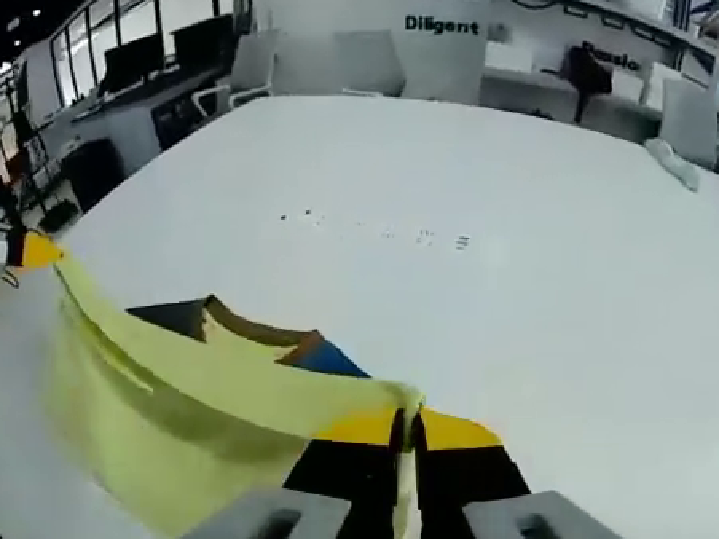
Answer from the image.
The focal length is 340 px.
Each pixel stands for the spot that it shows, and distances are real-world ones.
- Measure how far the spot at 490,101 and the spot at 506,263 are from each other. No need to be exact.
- 211 centimetres
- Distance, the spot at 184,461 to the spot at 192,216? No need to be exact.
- 35 centimetres
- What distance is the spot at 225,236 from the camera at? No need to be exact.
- 41 centimetres
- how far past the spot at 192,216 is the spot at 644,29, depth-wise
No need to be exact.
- 79 centimetres
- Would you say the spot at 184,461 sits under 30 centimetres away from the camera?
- Yes
